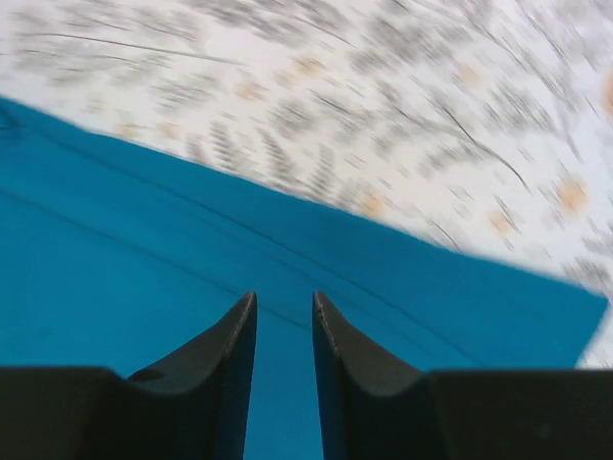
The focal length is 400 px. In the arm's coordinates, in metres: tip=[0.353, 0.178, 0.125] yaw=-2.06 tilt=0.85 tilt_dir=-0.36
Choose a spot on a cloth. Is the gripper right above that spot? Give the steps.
Cloth: at (106, 247)
Going straight down, the gripper lands at: (311, 274)
Offset right in the picture ≈ -0.143 m
Offset up in the picture ≈ 0.017 m
Picture right, in the arm's axes = (cos(yaw), sin(yaw)) = (cos(-2.06), sin(-2.06)) = (-0.470, -0.883)
Picture up, in the arm's axes = (-sin(yaw), cos(yaw)) = (0.883, -0.470)
Move = offset right × picture right + offset up × picture up = -0.143 × (-0.470, -0.883) + 0.017 × (0.883, -0.470) = (0.082, 0.118) m
New position = tip + move = (0.353, 0.178) + (0.082, 0.118) = (0.435, 0.296) m
Distance to move = √(0.082² + 0.118²) = 0.144 m
Lined up (within 0.02 m)? 0.144 ≥ 0.02, so no
